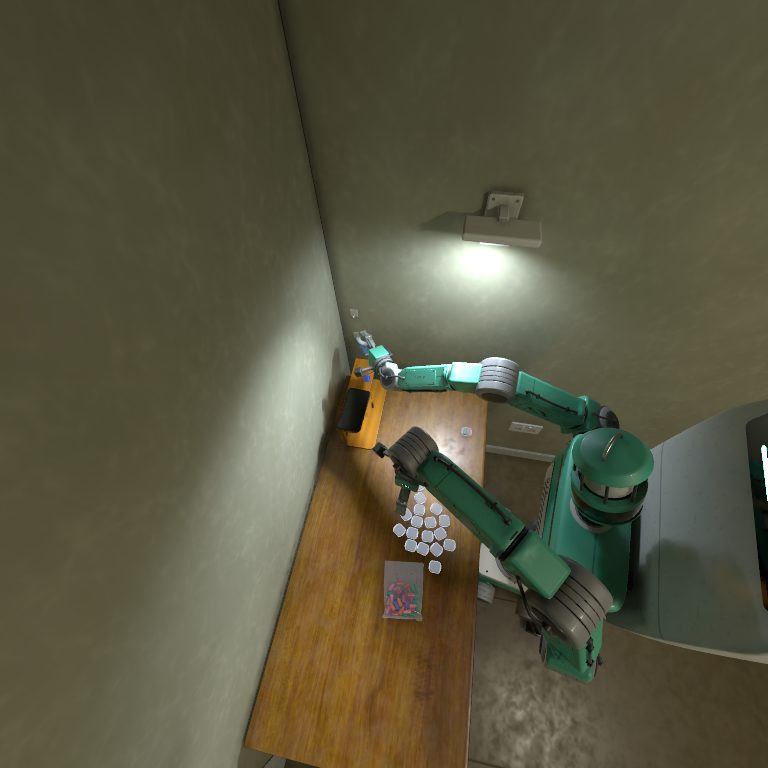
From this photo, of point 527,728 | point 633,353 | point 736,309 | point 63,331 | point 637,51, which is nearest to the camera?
point 63,331

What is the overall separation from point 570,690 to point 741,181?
194.7 centimetres

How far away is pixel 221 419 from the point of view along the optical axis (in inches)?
27.56

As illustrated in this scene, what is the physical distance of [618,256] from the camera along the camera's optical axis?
0.99 metres

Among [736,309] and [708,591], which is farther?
[736,309]

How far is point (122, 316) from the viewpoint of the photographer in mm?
449

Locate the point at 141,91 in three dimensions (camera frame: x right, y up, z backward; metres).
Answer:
(-0.274, 0.330, -0.431)

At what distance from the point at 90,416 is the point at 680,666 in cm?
238.9

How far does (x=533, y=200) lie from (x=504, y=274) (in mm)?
235

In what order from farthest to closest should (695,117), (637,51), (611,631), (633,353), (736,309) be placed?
(611,631)
(633,353)
(736,309)
(695,117)
(637,51)

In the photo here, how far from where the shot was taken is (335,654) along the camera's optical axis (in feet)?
3.69

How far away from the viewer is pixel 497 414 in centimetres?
183.4

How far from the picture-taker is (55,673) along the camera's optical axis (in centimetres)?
42.9

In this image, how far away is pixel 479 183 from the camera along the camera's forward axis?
89.9 centimetres

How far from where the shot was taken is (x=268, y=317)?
0.83 metres

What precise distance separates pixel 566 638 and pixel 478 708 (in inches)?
58.00

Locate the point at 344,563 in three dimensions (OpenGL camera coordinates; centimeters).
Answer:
(-12.9, -58.8, -125.0)

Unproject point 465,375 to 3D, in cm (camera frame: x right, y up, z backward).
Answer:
(21.4, 2.2, -100.0)

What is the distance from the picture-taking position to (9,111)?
1.017 ft

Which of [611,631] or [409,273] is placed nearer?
[409,273]

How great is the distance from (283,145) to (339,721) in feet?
4.74

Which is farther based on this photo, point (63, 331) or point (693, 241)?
point (693, 241)

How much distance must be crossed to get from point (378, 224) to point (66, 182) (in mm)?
782
